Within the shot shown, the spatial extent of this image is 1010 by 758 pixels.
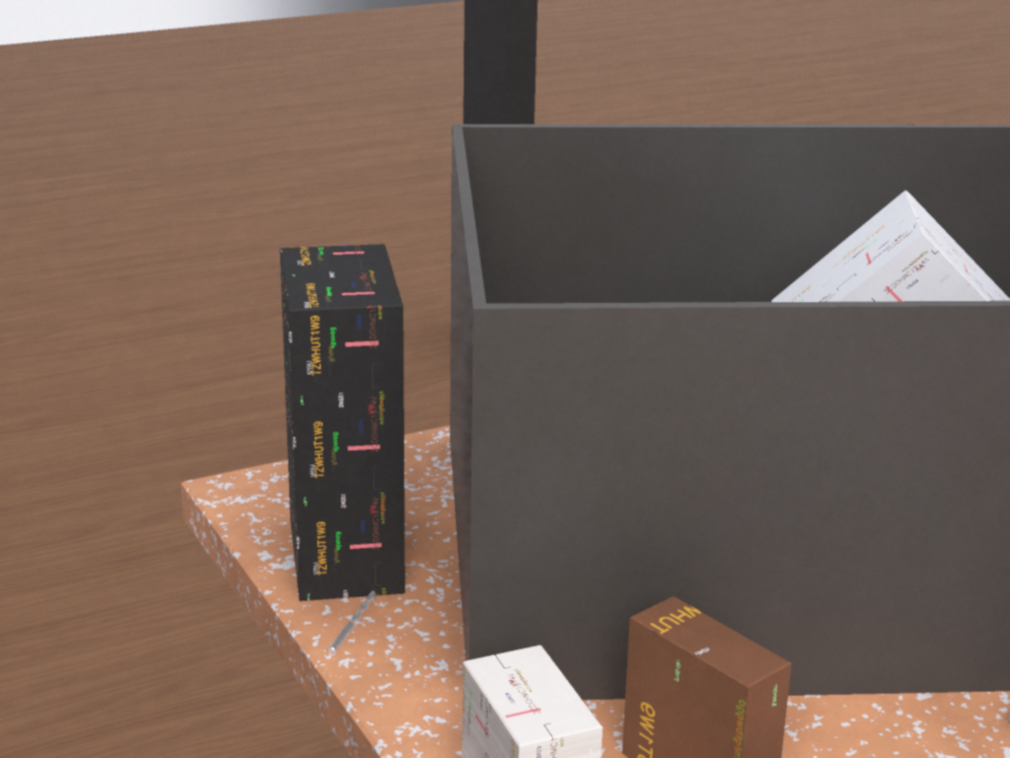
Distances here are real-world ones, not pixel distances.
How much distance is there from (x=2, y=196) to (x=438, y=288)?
3.629 ft

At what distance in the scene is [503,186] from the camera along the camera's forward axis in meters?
1.08

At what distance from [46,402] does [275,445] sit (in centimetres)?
42.5

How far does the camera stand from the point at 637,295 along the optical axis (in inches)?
43.92

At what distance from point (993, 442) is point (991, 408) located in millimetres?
19

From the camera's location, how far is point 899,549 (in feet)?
2.83

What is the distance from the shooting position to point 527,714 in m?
0.77

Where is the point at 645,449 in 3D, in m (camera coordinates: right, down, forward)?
(0.068, 0.034, 0.831)

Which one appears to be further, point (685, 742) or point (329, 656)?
point (329, 656)

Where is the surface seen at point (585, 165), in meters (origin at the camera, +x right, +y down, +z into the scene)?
(0.050, -0.134, 1.076)

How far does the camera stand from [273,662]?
2.19m

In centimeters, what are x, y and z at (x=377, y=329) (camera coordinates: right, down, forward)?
(-6.8, -2.6, 90.8)

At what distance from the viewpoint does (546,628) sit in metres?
0.87

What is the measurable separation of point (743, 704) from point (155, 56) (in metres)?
4.46

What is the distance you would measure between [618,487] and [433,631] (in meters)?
0.17

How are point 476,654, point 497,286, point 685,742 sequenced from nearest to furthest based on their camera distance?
point 685,742
point 476,654
point 497,286

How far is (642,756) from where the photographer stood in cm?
83.7

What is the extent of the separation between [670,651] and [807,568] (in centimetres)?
10.5

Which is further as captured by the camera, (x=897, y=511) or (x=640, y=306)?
(x=897, y=511)

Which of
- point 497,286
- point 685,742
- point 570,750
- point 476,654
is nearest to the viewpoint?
point 570,750

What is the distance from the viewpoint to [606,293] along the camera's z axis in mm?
1114

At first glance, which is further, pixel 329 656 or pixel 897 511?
pixel 329 656

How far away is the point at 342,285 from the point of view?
3.045ft
